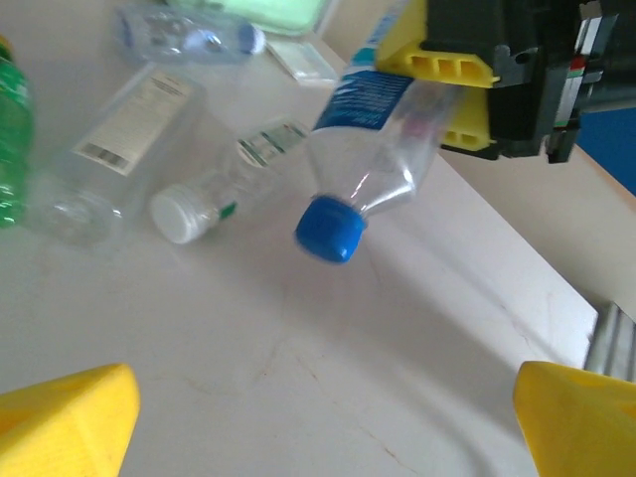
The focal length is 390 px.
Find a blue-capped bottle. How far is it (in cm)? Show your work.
Location: (374, 139)
Opposite edges: (324, 110), (429, 166)
Size in pixels = √((429 - 324)² + (166 - 110)²) = 119 px
True size ≈ 5.9 cm
Distance from the camera = focal length × true size / size in pixels = 390 × 5.9 / 119 = 19.3 cm
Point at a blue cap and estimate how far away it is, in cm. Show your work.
Location: (330, 229)
Opposite edges: (303, 216), (358, 243)
Size in pixels = √((358 - 303)² + (243 - 216)²) = 61 px
True size ≈ 2.9 cm
Distance from the camera = focal length × true size / size in pixels = 390 × 2.9 / 61 = 18.5 cm
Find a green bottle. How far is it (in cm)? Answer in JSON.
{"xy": [16, 111], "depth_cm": 23.9}
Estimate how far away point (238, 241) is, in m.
0.323
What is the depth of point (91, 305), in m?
0.239
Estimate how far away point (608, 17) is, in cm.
14.7
